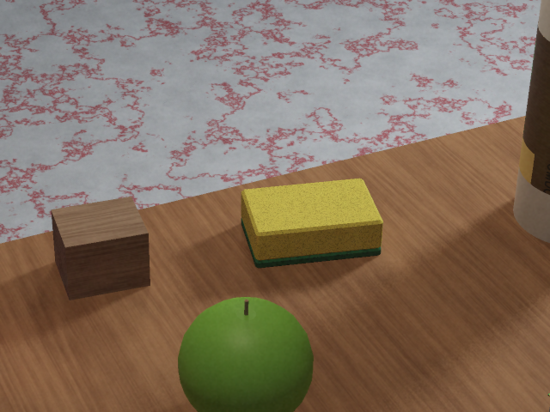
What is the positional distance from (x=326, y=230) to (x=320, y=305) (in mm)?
58

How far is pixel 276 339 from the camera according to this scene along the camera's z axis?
0.84 m

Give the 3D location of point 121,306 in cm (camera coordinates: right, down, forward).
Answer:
(-10.4, 6.9, 97.5)

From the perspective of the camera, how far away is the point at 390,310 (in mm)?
978

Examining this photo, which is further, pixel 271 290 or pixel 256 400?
pixel 271 290

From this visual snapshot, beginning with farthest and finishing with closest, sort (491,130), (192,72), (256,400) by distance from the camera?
(192,72)
(491,130)
(256,400)

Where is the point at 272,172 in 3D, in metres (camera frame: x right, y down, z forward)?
(-0.004, -0.059, 2.562)

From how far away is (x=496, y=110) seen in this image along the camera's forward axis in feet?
9.07

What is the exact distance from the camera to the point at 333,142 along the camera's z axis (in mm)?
2655

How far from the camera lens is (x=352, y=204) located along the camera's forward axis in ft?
3.38

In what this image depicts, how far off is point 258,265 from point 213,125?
1698 millimetres

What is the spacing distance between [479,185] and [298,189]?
155mm

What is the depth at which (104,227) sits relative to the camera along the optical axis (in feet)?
3.20

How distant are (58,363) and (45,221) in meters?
1.52

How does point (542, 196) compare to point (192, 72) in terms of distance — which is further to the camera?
point (192, 72)

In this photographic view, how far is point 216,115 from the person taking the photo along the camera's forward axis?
272.9cm

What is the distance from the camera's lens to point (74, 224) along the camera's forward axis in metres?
0.98

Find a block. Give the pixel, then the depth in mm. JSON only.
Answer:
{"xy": [100, 247], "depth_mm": 965}
